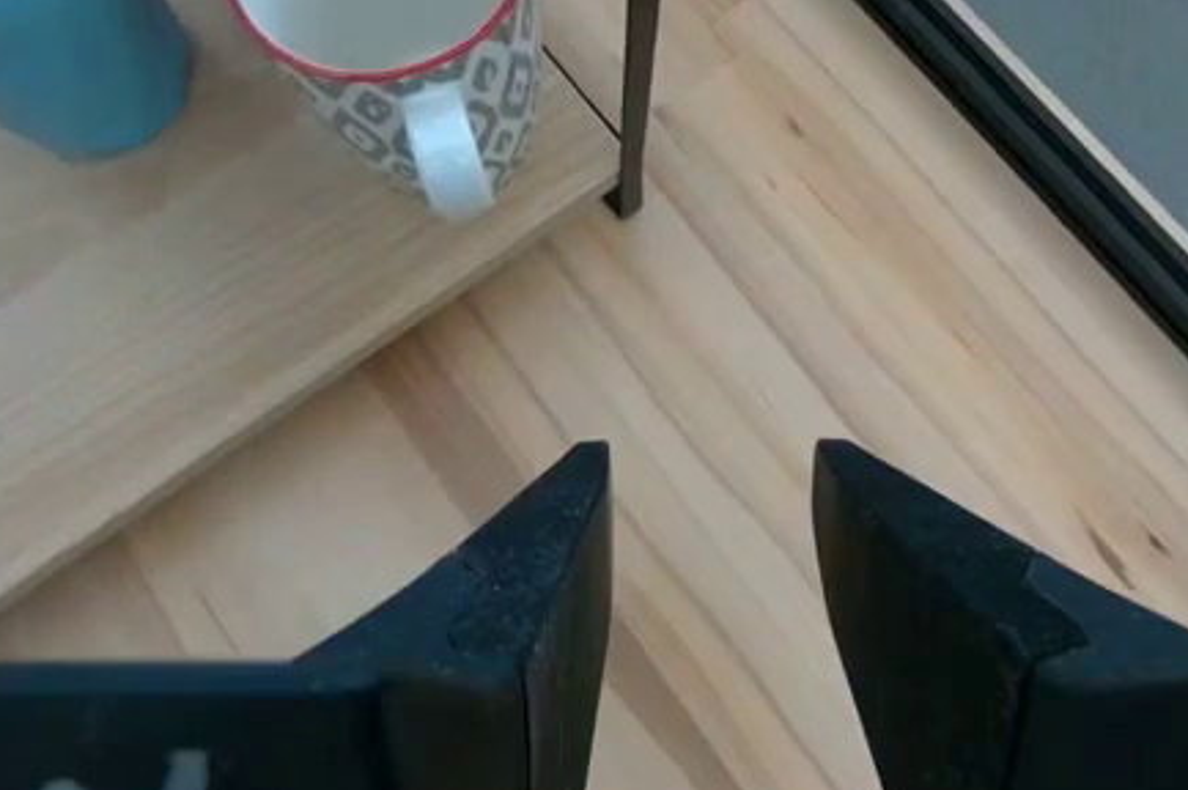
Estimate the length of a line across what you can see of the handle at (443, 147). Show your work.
Real size ≈ 3.8 cm
Edges: (424, 87), (466, 218)
Apparent size = √((466 − 424)² + (218 − 87)²) = 138 px
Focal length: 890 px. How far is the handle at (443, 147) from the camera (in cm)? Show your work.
Depth = focal length × real size / apparent size = 890 × 3.8 / 138 = 24.5 cm
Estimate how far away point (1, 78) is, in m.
0.276
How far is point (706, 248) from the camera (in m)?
0.381
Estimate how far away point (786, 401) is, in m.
0.363
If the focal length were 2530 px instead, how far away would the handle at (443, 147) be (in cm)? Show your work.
Depth = focal length × real size / apparent size = 2530 × 3.8 / 138 = 69.7 cm
